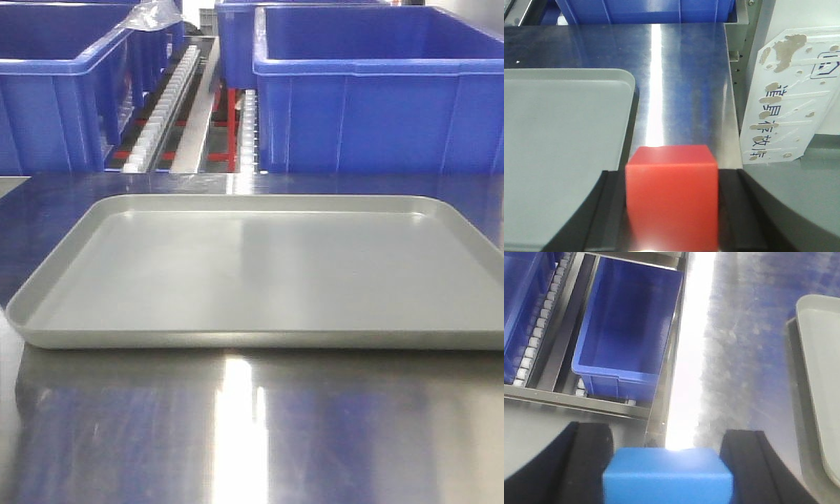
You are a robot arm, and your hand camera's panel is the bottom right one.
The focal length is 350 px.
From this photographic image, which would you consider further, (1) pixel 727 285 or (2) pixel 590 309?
(2) pixel 590 309

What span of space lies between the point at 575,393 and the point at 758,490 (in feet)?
3.055

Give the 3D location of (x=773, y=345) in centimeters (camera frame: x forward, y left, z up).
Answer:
(39.6, -11.1, 3.6)

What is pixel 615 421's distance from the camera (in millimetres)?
1061

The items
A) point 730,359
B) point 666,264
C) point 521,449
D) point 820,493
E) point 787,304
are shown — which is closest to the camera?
point 820,493

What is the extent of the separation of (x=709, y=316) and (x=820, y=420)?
6.36 inches

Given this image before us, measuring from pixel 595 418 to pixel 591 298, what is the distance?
379mm

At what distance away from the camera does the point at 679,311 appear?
415mm

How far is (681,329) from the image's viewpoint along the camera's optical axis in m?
0.390

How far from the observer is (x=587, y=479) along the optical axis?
8.5 cm

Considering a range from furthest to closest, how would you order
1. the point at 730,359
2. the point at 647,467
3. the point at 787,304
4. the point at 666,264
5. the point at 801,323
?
the point at 666,264
the point at 787,304
the point at 801,323
the point at 730,359
the point at 647,467

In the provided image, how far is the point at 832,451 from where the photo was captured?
0.325m

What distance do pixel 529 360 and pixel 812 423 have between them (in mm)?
814

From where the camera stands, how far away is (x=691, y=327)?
1.291 ft

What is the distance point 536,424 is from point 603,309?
393 mm

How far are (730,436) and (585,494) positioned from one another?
0.153 ft

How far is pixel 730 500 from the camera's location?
3.47 inches

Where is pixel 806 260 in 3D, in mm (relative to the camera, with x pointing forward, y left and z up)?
(499, -184, 162)

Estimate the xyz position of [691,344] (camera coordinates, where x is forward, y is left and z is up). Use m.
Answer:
(0.379, -0.021, 0.036)

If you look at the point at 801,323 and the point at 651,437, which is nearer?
the point at 651,437

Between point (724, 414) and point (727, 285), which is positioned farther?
point (727, 285)

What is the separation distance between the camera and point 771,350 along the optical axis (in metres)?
0.391

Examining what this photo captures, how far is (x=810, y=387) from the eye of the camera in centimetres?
34.3
